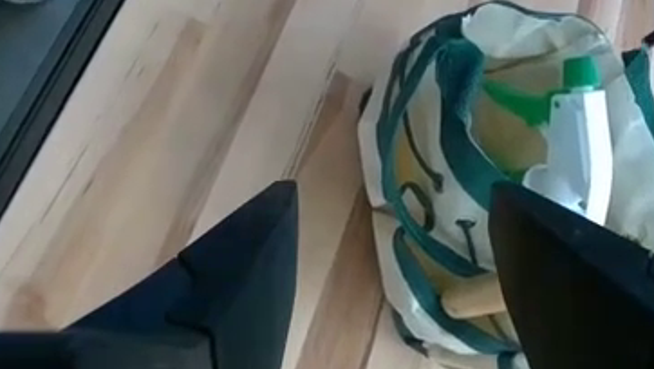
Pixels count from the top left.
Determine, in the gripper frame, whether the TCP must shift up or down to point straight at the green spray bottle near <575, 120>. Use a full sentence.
For pointing at the green spray bottle near <575, 120>, the required vertical shift in the gripper's frame is down.

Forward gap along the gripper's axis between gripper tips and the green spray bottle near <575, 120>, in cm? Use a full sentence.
The remaining forward travel before the fingers are even with the green spray bottle near <575, 120> is 15 centimeters.

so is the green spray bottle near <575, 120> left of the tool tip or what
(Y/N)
N

